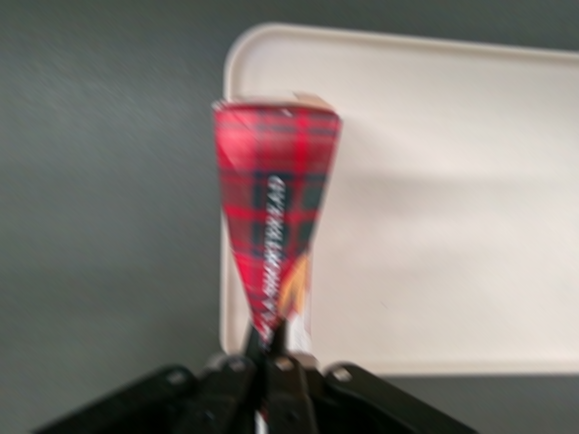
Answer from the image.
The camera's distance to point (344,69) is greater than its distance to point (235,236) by thirteen centimetres.
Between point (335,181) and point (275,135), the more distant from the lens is point (335,181).
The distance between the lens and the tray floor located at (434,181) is twenty-eight centimetres.
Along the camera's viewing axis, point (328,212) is twenty-seven centimetres out.
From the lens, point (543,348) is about thirty-three centimetres away.
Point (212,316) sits twenty-eight centimetres from the camera.
